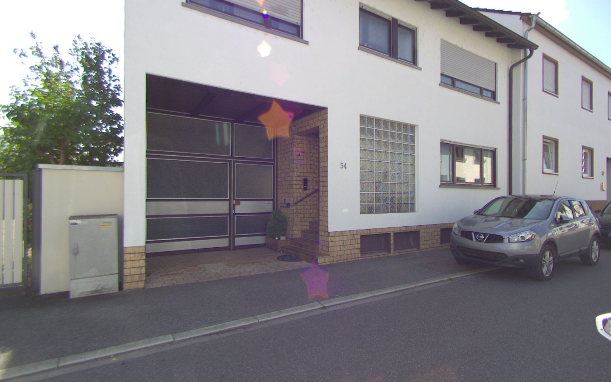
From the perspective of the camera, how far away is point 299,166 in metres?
8.24

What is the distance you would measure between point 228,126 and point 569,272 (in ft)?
27.2

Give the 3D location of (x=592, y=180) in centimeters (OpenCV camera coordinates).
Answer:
(1362, -59, 1502)

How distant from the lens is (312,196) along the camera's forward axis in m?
8.54

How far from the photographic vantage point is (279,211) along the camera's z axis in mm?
8594

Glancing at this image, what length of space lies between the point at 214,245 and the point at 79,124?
3.97 meters

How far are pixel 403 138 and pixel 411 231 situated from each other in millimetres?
2417

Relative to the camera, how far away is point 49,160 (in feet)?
17.5

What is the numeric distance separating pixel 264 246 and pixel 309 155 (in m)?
2.69

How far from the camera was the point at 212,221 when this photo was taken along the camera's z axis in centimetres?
810

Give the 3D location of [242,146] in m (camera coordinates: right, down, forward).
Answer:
(-1.73, -1.19, 8.35)

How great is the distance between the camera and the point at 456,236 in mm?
6608

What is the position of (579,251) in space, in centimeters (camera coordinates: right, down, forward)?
(637, 131, 734)

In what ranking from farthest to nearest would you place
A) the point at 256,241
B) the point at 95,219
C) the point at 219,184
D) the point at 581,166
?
the point at 581,166 > the point at 256,241 > the point at 219,184 > the point at 95,219

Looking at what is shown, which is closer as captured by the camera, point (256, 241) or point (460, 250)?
point (460, 250)

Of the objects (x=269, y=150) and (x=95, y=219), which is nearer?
(x=95, y=219)

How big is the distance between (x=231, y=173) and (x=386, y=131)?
13.6 feet

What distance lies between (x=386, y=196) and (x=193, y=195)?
192 inches

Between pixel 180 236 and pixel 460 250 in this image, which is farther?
pixel 180 236

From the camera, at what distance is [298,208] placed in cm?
824

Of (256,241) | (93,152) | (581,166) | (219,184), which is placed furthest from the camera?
(581,166)

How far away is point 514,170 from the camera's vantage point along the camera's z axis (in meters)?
10.9

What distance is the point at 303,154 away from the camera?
27.3ft
